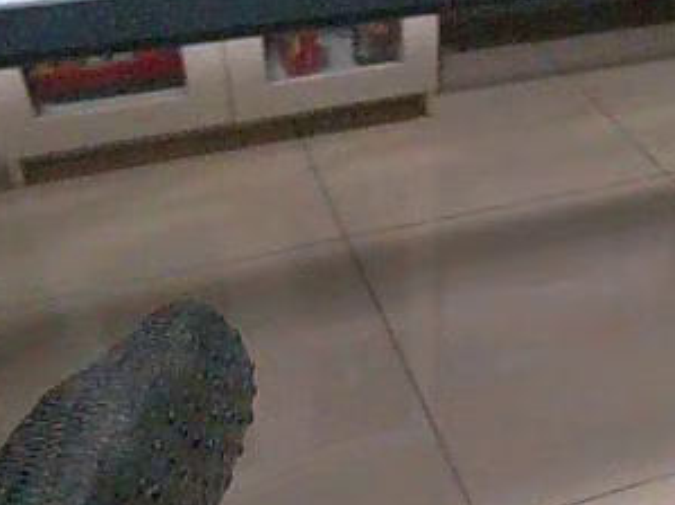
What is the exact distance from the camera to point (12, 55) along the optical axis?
323 millimetres

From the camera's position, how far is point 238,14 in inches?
12.85

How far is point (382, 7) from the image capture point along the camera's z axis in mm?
335

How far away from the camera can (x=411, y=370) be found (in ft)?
3.709

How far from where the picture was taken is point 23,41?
32.0 cm

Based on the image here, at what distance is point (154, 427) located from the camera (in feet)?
0.261

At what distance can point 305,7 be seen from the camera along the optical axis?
33.0 cm

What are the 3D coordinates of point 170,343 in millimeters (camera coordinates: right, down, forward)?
(-15, 9, 89)

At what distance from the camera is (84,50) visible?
0.326 m

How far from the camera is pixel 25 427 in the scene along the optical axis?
0.253 ft

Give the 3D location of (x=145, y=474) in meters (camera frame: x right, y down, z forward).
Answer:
(-0.015, 0.018, 0.077)
